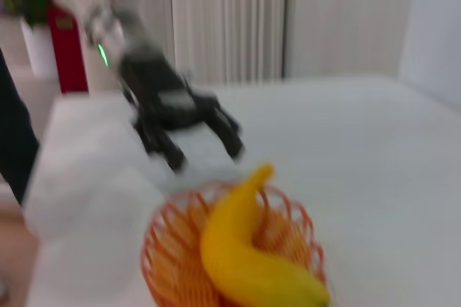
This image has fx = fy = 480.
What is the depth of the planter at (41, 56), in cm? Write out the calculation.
Actual size ~ 33.6 cm
Opposite edges: (35, 26), (47, 78)
Apparent size = sqrt((47 - 35)**2 + (78 - 26)**2) = 53 px
Depth = focal length * actual size / apparent size = 480 * 33.6 / 53 = 304.3 cm
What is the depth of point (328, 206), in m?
0.47
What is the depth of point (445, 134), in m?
0.63
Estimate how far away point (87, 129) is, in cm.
67.1
